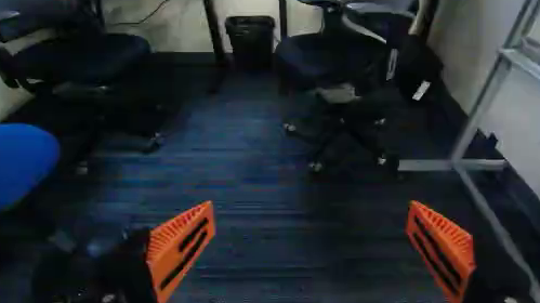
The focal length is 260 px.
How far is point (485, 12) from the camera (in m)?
1.440
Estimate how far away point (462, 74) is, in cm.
167.0
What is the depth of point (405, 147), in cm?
150.6
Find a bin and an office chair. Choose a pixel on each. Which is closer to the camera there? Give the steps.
Bin: pixel (250, 41), depth ≈ 200.9 cm
Office chair: pixel (366, 10), depth ≈ 80.0 cm
Compare the depths: 80.0 < 200.9
Closer to the camera: office chair
